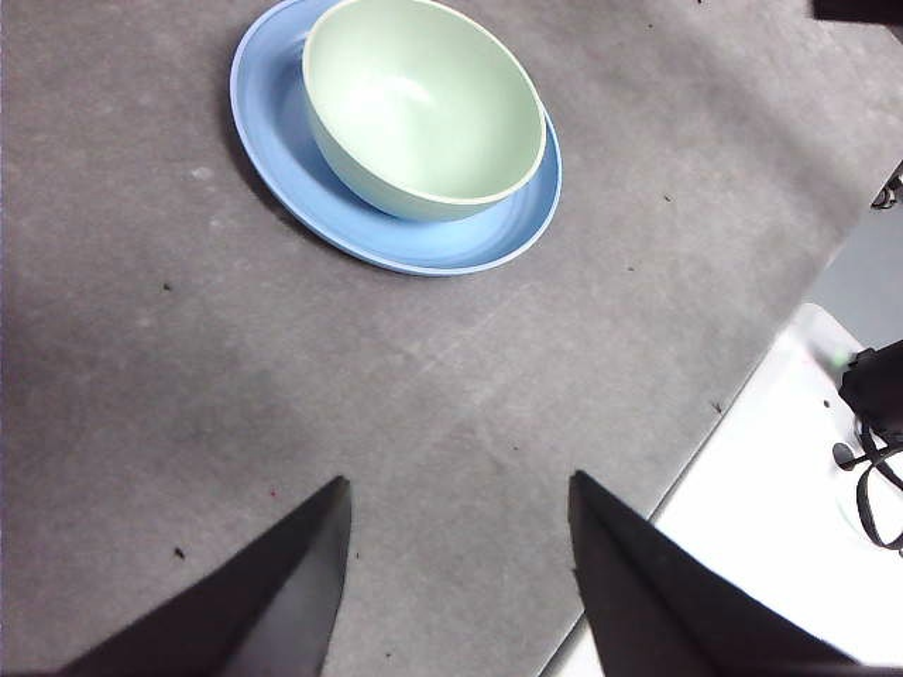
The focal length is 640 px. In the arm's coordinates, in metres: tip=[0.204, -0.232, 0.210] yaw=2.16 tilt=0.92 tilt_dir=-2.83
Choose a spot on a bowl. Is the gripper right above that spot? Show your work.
Bowl: pixel (422, 106)
Going straight down, the gripper lands at: (316, 608)
Error right in the picture: about 0.032 m
Error up in the picture: about 0.298 m
Picture right, in the arm's axes = (cos(yaw), sin(yaw)) = (cos(2.16), sin(2.16)) = (-0.556, 0.831)
Picture up, in the arm's axes = (-sin(yaw), cos(yaw)) = (-0.831, -0.556)
Move = error right * picture right + error up * picture up = 0.032 * (-0.556, 0.831) + 0.298 * (-0.831, -0.556) = (-0.265, -0.139) m
Goal = tip + move = (0.204, -0.232) + (-0.265, -0.139) = (-0.061, -0.371) m
Length of the move = sqrt((-0.265)^2 + (-0.139)^2) = 0.299 m
Lined up (within 0.02 m)? 0.299 >= 0.02, so no
